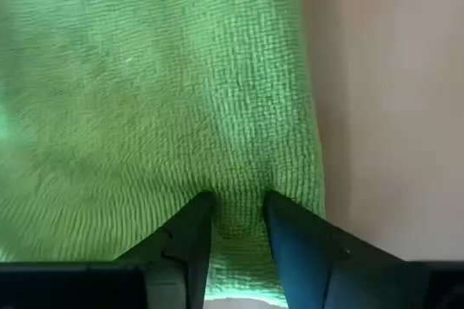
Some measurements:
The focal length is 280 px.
1. by how far is the cloth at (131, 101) above or below the gripper axis in the wrist cam image
1.5 inches up
2. distance left right from fingers to the cloth?
1.8 inches left
3. Along the approach axis, how far is the cloth ahead of the jaws?
0.7 inches
